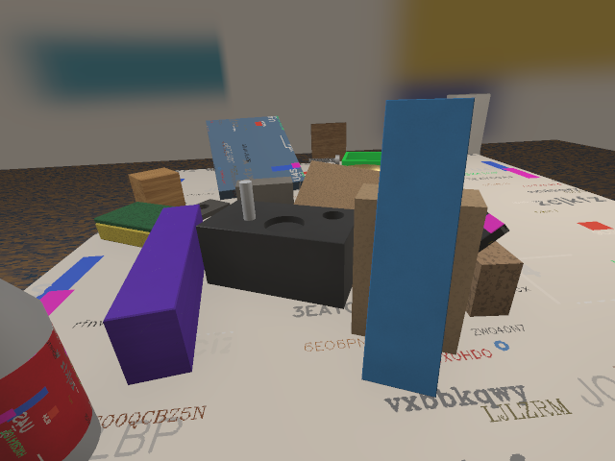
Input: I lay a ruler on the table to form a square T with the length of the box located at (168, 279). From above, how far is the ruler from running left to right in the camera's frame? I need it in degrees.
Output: 12
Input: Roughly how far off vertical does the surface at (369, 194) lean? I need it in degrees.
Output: 89
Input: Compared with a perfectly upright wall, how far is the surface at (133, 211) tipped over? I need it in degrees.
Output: 90
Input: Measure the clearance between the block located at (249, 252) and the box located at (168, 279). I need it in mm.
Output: 4
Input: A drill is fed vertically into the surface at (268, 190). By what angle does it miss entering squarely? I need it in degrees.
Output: 90
